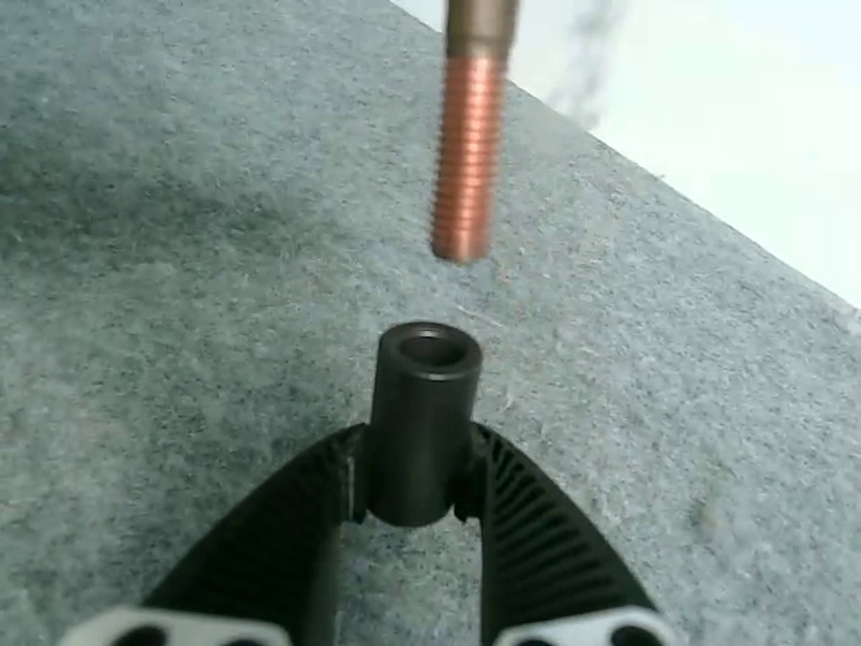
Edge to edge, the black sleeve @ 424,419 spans 2.0 centimetres.
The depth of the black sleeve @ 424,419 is 11.3 centimetres.
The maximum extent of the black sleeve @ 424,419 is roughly 4.2 centimetres.
